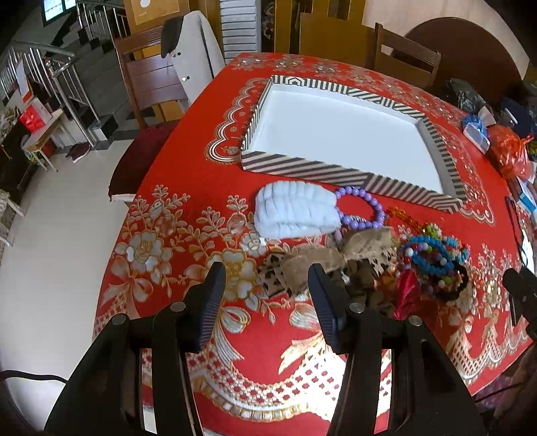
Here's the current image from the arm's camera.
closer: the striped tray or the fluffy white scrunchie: The fluffy white scrunchie
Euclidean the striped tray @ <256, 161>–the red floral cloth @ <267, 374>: 8.7in
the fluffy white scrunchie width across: 2.1in
